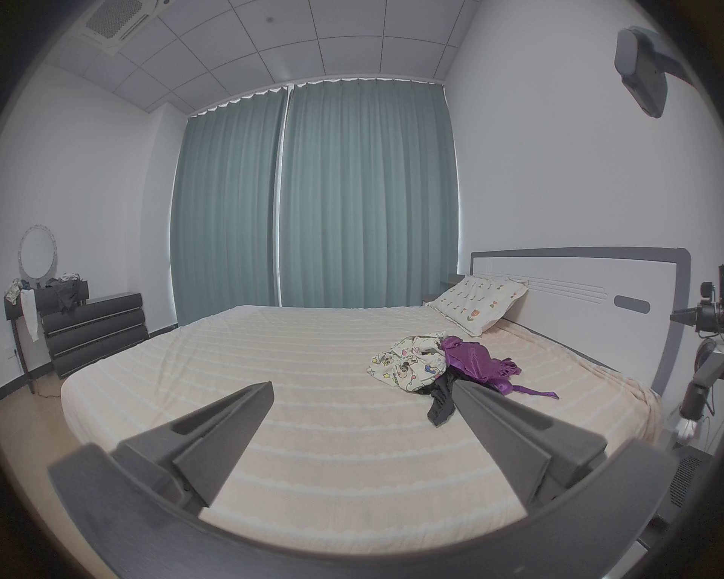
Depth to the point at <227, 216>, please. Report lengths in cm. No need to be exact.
179 cm
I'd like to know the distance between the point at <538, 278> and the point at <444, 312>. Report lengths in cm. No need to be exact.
65 cm
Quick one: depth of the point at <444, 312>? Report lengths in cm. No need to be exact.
130 cm
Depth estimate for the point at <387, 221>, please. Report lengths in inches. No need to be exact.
70 in
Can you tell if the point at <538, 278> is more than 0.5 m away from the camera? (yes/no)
Yes
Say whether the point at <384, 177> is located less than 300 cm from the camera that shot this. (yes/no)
Yes
